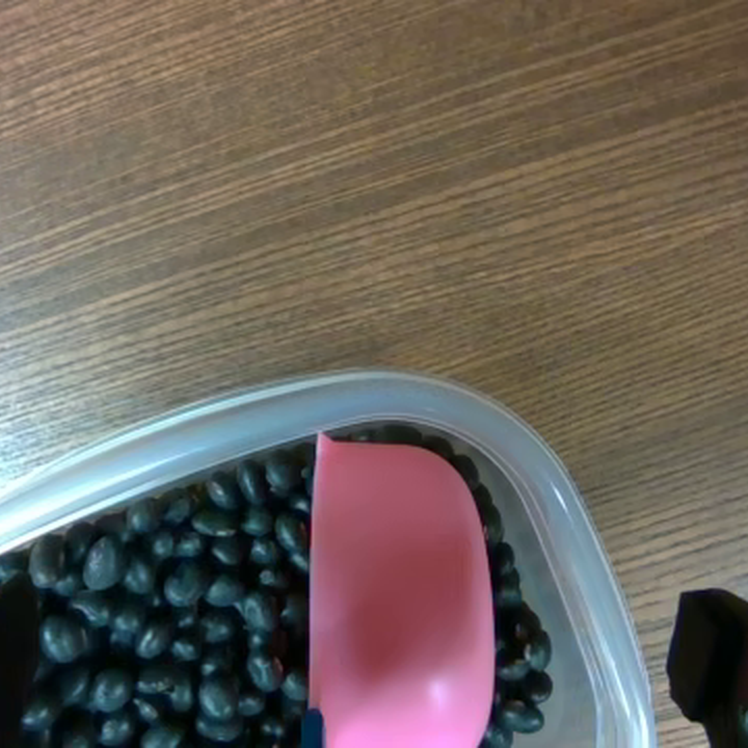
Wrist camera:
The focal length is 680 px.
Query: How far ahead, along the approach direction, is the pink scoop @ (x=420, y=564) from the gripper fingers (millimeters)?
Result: 33
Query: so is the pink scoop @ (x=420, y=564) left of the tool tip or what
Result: no
